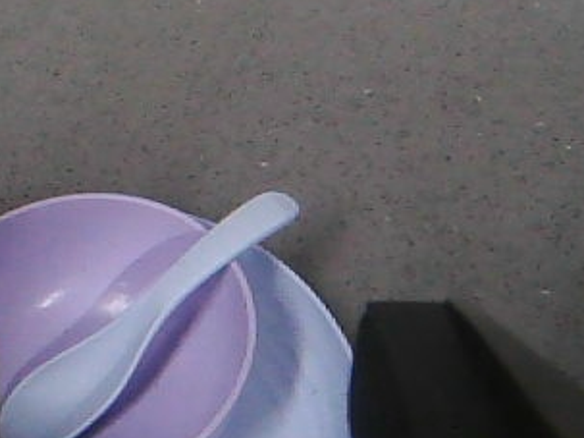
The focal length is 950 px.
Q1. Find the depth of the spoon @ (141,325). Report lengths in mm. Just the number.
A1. 386

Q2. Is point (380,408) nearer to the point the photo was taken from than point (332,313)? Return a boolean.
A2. true

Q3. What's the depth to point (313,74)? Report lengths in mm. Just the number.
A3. 556

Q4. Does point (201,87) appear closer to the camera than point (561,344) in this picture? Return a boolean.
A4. false

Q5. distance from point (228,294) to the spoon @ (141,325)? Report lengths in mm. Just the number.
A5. 37

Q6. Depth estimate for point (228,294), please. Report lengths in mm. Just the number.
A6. 387

